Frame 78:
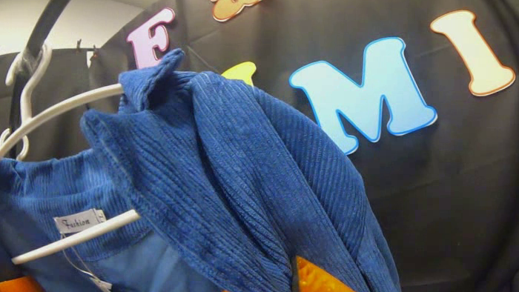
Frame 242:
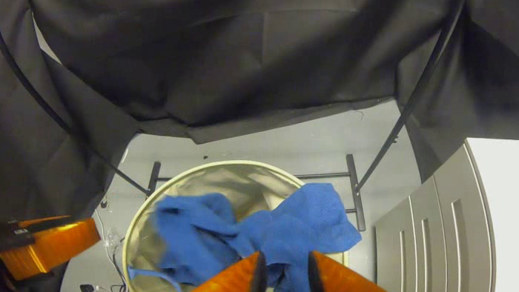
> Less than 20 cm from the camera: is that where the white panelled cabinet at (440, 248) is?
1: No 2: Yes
1
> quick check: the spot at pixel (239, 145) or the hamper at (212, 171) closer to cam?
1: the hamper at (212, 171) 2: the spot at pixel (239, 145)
1
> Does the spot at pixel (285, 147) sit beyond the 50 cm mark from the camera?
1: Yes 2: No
1
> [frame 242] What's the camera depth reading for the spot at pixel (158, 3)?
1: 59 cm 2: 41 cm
1
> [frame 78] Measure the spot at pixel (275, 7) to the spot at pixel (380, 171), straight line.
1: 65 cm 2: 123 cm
1
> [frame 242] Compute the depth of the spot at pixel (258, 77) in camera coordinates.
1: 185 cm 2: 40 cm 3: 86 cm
3
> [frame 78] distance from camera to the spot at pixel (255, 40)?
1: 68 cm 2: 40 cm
1
